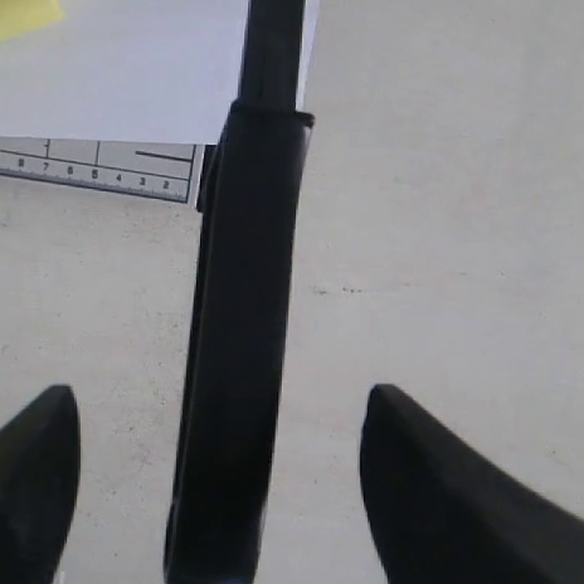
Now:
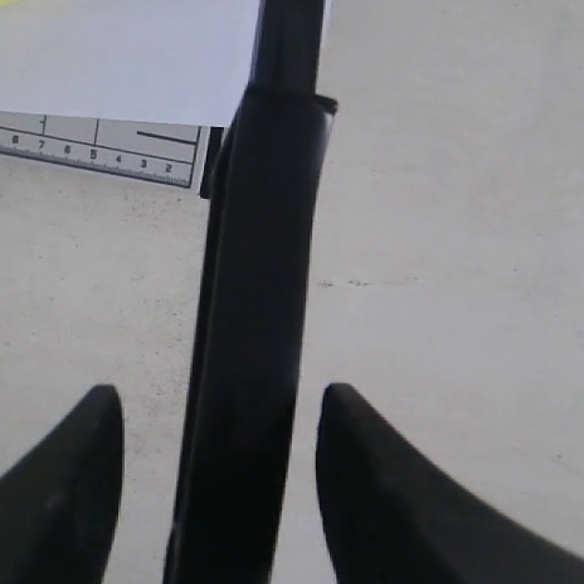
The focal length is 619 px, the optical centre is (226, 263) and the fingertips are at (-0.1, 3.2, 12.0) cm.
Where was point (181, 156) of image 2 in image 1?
[178, 173]
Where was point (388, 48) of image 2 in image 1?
[371, 67]
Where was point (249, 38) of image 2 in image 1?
[238, 61]
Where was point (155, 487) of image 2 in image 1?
[161, 495]
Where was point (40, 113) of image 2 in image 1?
[43, 137]
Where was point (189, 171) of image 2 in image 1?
[185, 187]
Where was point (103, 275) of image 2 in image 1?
[107, 289]
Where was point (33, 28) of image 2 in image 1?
[35, 58]
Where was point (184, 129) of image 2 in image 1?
[180, 147]
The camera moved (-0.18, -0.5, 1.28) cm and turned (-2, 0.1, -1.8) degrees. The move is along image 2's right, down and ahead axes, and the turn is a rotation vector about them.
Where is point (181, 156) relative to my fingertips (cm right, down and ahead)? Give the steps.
Same point in image 1: (178, 173)
Lens distortion: small
Without the rotation = (178, 173) rotated by (2, -0.1, 1.8) degrees = (180, 149)
Disparity in y = 149 − 156 = -7 px, too small to triangulate
Estimated depth ≈ 25.1 cm
Right of the camera = (x − centre x) × depth ÷ focal length = (181 − 226) × 25.1 ÷ 619 = -1.8 cm
Down from the camera = (y − centre y) × depth ÷ focal length = (156 − 263) × 25.1 ÷ 619 = -4.3 cm
Offset = (right, down, depth) − fingertips = (-1.8, -4.3, 25.1) − (-0.1, 3.2, 12.0) = (-1.7, -7.5, 13.1) cm
Between the fingers? no
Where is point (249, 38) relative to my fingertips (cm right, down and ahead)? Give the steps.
Same point in image 1: (238, 61)
Lens distortion: small
Without the rotation = (238, 61) rotated by (2, -0.1, 1.8) degrees = (244, 37)
Disparity in x = 244 − 249 = -5 px, too small to triangulate
Estimated depth ≈ 24.4 cm
Right of the camera = (x − centre x) × depth ÷ focal length = (249 − 226) × 24.4 ÷ 619 = 0.9 cm
Down from the camera = (y − centre y) × depth ÷ focal length = (38 − 263) × 24.4 ÷ 619 = -8.9 cm
Offset = (right, down, depth) − fingertips = (0.9, -8.9, 24.4) − (-0.1, 3.2, 12.0) = (1.0, -12.1, 12.4) cm
Between the fingers? no
